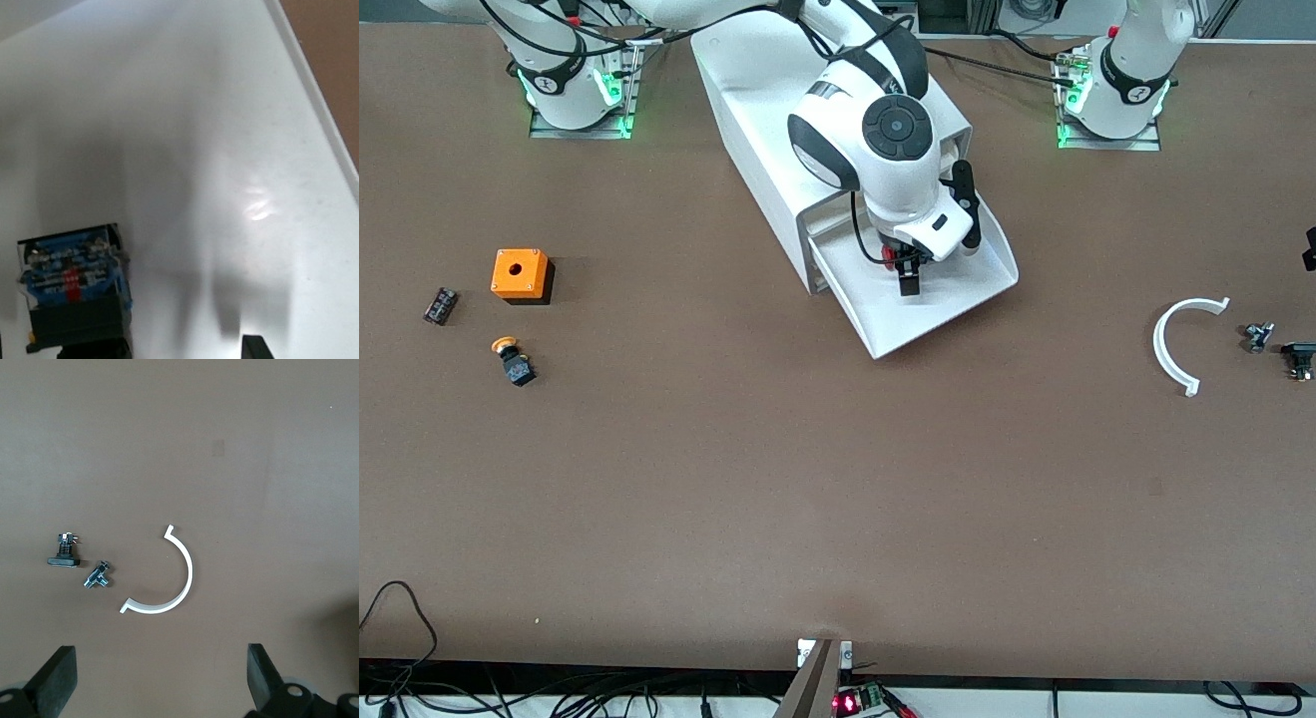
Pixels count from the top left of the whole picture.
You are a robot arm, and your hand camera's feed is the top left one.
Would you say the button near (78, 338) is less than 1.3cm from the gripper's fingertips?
No

